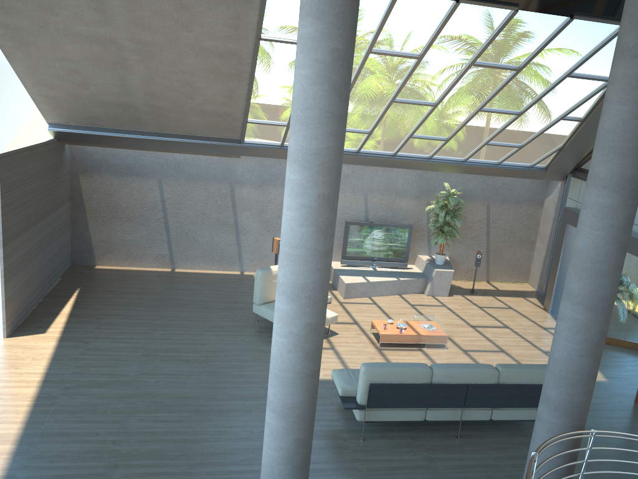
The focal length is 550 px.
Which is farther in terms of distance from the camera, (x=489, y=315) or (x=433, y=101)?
(x=489, y=315)

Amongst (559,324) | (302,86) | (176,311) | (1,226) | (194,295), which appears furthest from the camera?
(194,295)

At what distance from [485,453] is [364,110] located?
561 cm

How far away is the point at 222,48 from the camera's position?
7717mm

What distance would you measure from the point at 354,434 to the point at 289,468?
2.78 metres

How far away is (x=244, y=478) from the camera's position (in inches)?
228

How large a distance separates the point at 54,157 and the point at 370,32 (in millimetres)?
6458

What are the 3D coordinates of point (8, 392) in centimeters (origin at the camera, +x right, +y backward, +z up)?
(-389, -691, -191)

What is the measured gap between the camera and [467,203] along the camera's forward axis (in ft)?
40.0

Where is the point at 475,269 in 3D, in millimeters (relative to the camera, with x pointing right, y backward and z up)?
(3591, -12662, -693)

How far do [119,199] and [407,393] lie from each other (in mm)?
7816

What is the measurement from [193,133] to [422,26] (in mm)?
5008

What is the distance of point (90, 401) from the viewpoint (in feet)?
22.6

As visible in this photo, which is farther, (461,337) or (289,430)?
(461,337)

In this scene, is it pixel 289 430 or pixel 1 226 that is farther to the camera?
pixel 1 226

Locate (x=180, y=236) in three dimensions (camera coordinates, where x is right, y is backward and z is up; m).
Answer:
(-3.04, -12.12, 0.06)

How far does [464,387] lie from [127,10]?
6.26m

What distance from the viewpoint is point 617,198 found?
4065mm

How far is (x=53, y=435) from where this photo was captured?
20.3 ft

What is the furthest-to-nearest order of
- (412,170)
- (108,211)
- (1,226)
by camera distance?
(412,170) > (108,211) > (1,226)

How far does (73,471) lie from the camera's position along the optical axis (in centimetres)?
565

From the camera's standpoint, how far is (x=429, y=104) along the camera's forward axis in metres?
9.09

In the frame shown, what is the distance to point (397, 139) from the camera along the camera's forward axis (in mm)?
10498
